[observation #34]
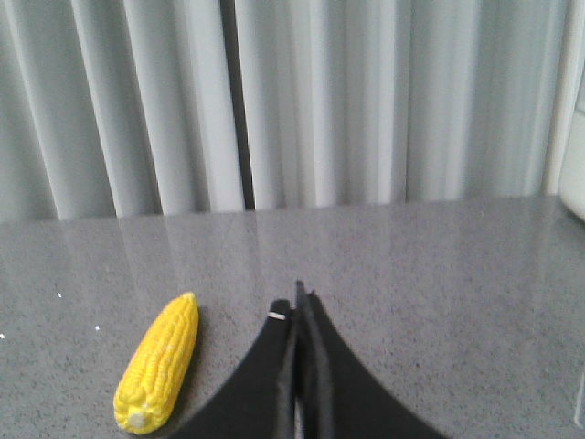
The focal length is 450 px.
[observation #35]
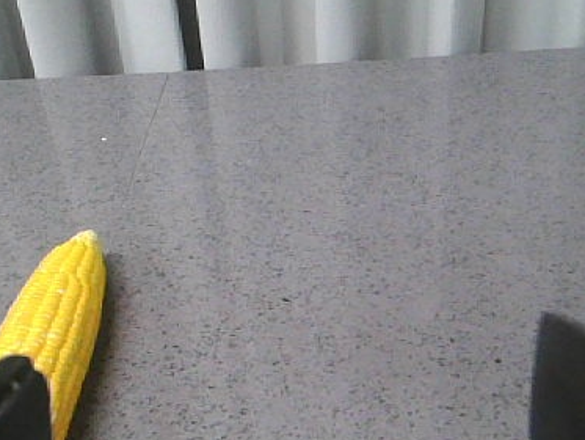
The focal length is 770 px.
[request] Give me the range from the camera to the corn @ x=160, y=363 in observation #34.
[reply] 386 millimetres
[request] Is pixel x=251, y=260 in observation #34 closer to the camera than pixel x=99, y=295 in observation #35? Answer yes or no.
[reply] no
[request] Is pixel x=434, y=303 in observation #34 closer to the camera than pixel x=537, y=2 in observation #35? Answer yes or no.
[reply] yes
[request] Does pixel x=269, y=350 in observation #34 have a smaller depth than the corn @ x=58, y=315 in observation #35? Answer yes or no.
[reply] yes
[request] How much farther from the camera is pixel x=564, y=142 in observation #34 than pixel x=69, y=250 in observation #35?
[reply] 308 millimetres
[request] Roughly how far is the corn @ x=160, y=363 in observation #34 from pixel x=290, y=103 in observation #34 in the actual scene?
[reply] 513 millimetres
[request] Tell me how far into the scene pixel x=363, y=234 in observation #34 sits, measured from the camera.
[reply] 702 millimetres
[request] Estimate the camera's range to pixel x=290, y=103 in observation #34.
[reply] 777 millimetres
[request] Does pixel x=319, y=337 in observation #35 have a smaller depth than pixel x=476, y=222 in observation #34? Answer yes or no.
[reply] yes
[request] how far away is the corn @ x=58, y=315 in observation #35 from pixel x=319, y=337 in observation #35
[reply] 143 millimetres
